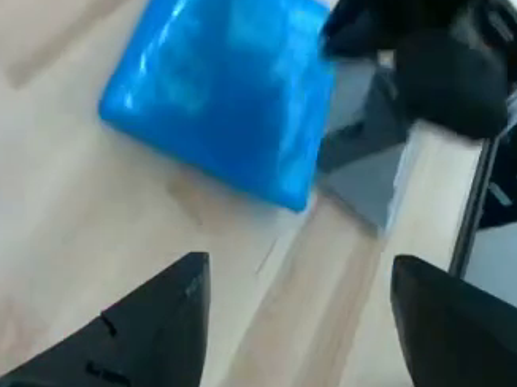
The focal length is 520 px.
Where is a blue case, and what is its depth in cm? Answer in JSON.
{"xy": [222, 103], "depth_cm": 31.8}
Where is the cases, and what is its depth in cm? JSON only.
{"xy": [222, 68], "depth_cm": 32.2}
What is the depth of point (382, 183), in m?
0.423
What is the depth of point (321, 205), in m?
0.379
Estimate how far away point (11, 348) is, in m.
0.236
